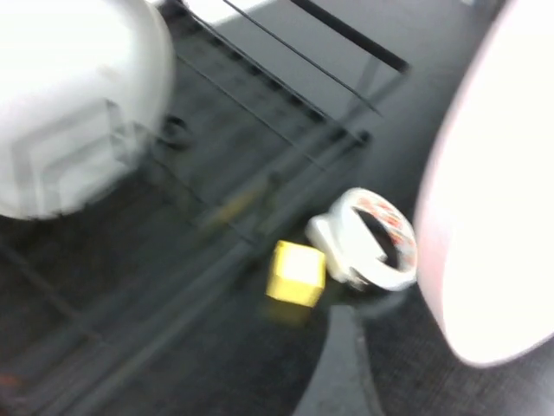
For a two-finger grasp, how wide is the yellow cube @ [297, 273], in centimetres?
~5 cm
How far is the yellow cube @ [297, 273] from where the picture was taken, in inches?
~18 in
